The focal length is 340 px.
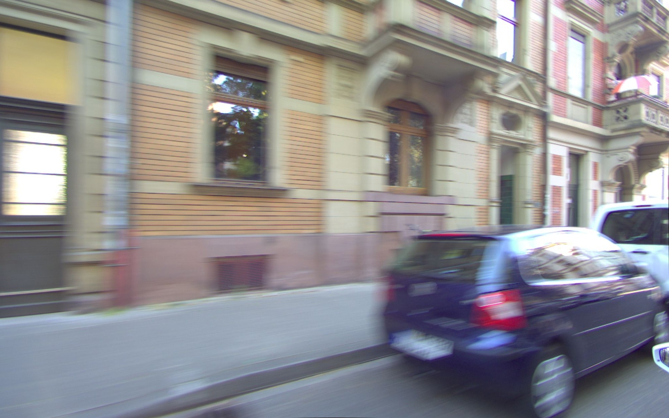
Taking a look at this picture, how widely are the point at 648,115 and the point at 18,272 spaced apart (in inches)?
662

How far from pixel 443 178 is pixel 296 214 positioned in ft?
12.1

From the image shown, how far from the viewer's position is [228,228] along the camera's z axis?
18.4ft

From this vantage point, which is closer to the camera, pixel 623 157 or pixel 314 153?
pixel 314 153

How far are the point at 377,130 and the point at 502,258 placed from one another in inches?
191

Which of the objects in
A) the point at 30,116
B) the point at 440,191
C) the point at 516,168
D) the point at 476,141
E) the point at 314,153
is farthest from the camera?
the point at 516,168

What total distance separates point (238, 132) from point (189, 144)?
20.1 ft

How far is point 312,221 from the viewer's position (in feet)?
21.0

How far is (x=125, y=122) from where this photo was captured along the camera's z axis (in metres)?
4.74

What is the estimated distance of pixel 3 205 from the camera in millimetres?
4359

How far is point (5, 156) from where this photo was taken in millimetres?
4372

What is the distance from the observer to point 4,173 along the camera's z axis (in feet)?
14.5

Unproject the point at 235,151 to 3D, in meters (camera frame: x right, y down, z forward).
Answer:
(-3.30, -1.87, 11.15)

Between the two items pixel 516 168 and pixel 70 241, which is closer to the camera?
pixel 70 241

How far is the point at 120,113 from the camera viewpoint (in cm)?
474

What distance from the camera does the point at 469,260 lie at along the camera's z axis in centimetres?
429

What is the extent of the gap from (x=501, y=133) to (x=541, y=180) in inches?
89.4

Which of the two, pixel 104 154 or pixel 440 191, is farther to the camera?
pixel 440 191

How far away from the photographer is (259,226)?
5864mm

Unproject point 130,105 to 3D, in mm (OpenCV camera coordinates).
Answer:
(-2945, -1460, 4893)

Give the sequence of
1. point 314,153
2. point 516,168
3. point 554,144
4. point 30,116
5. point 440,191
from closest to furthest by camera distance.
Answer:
point 30,116, point 314,153, point 440,191, point 516,168, point 554,144

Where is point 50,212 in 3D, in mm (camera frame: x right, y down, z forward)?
(-3831, 15, 4590)

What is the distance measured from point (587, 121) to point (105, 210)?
1377cm
